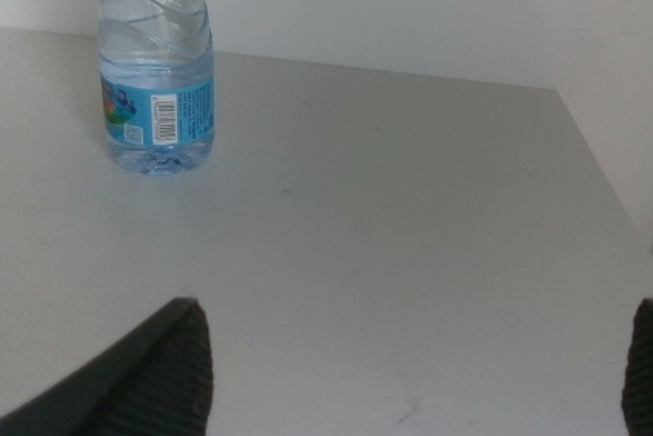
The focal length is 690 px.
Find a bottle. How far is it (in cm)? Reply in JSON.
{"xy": [156, 34], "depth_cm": 40.4}
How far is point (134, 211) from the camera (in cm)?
40.9
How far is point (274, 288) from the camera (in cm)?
36.2
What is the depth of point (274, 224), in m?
0.415
